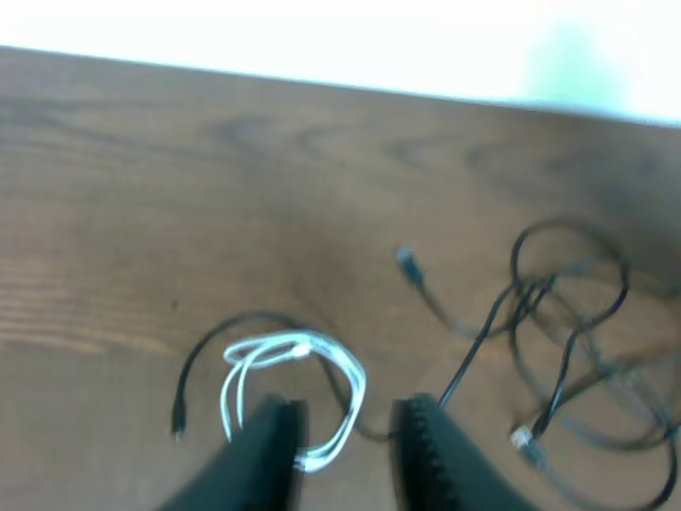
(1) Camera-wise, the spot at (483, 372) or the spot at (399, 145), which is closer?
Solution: the spot at (483, 372)
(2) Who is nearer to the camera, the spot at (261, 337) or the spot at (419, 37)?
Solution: the spot at (261, 337)
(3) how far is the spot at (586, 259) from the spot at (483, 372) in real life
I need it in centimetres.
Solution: 19.3 centimeters
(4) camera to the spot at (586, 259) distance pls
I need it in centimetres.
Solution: 50.4 centimeters
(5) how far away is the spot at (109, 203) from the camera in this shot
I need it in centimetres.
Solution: 45.3 centimeters
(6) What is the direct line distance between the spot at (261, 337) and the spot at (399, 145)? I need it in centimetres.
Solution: 28.0 centimeters
